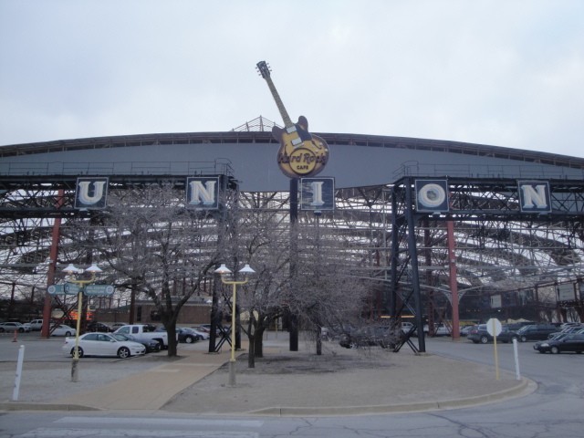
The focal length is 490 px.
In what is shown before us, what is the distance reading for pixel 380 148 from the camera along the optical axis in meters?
45.9

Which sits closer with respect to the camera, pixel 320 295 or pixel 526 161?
pixel 320 295

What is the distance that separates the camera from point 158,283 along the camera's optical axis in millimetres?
26625

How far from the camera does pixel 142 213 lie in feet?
78.2

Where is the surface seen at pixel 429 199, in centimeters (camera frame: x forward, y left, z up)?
(2892, -809, 116)

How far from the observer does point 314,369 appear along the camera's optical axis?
1980 centimetres

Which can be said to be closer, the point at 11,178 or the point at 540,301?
the point at 11,178

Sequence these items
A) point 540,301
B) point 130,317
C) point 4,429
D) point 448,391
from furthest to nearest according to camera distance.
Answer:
1. point 540,301
2. point 130,317
3. point 448,391
4. point 4,429

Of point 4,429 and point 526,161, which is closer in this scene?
point 4,429

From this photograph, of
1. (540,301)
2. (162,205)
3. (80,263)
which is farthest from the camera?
(540,301)

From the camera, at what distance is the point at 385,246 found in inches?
1705

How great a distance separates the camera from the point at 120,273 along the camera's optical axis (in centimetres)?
2378

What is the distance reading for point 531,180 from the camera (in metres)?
30.4

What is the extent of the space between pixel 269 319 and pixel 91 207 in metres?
14.6

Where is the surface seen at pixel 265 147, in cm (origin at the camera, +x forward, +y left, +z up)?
(4466, 237, 652)

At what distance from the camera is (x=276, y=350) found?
30.2 m

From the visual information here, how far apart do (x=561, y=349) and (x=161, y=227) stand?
23973 mm

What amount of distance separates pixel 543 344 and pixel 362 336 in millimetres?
13691

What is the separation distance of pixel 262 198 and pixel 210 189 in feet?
53.2

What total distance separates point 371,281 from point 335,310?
94.0ft

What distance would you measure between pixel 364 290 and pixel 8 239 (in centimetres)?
4107

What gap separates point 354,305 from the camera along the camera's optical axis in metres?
22.1

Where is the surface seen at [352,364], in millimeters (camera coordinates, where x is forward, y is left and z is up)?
(21703, -2683, -6434)
